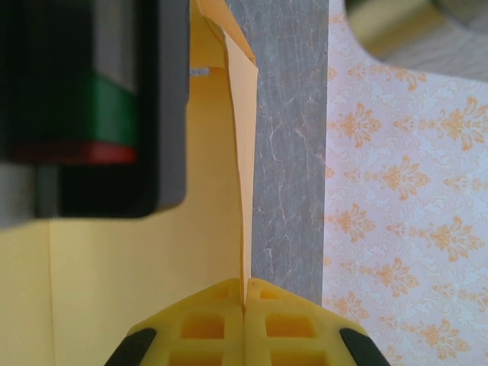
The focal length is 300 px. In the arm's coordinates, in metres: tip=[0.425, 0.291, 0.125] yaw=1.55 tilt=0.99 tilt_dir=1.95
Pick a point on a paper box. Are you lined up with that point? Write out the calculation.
Paper box: at (80, 281)
Spot straight below the gripper: (82, 233)
Offset right in the picture: about 0.000 m
Offset up in the picture: about -0.027 m
Picture right, in the arm's axes = (cos(yaw), sin(yaw)) = (cos(1.55), sin(1.55)) = (0.021, 1.000)
Picture up, in the arm's axes = (-sin(yaw), cos(yaw)) = (-1.000, 0.021)
Move = offset right * picture right + offset up * picture up = 0.000 * (0.021, 1.000) + (-0.027) * (-1.000, 0.021) = (0.027, -0.001) m
New position = tip + move = (0.425, 0.291) + (0.027, -0.001) = (0.452, 0.290) m
Distance to move = sqrt(0.027^2 + (-0.001)^2) = 0.027 m
Lined up (within 0.02 m)? 0.027 >= 0.02, so no
